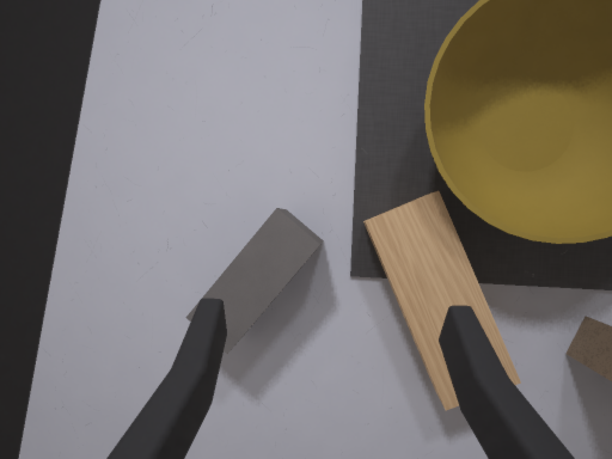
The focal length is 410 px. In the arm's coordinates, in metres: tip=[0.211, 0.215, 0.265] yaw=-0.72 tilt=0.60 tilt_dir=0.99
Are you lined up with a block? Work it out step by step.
Block: pixel (261, 271)
Spot straight below the gripper: (340, 264)
Error right in the picture ≈ -0.048 m
Error up in the picture ≈ -0.002 m
Picture right, in the arm's axes = (cos(yaw), sin(yaw)) = (cos(-0.72), sin(-0.72)) = (0.752, -0.659)
Picture up, in the arm's axes = (-sin(yaw), cos(yaw)) = (0.659, 0.752)
Move = error right × picture right + error up × picture up = -0.048 × (0.752, -0.659) + (-0.002) × (0.659, 0.752) = (-0.037, 0.030) m
New position = tip + move = (0.211, 0.215) + (-0.037, 0.030) = (0.174, 0.245) m
Length of the move = √((-0.037)² + 0.030²) = 0.048 m
Lined up (within 0.02 m)? 0.048 ≥ 0.02, so no
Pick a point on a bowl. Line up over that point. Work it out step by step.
Bowl: pixel (527, 116)
Spot straight below the gripper: (340, 264)
Error right in the picture ≈ 0.120 m
Error up in the picture ≈ 0.103 m
Picture right, in the arm's axes = (cos(yaw), sin(yaw)) = (cos(-0.72), sin(-0.72)) = (0.752, -0.659)
Picture up, in the arm's axes = (-sin(yaw), cos(yaw)) = (0.659, 0.752)
Move = error right × picture right + error up × picture up = 0.120 × (0.752, -0.659) + 0.103 × (0.659, 0.752) = (0.158, -0.002) m
New position = tip + move = (0.211, 0.215) + (0.158, -0.002) = (0.369, 0.213) m
Length of the move = √(0.158² + (-0.002)²) = 0.158 m
Lined up before the move (within 0.02 m)? 0.158 ≥ 0.02, so no
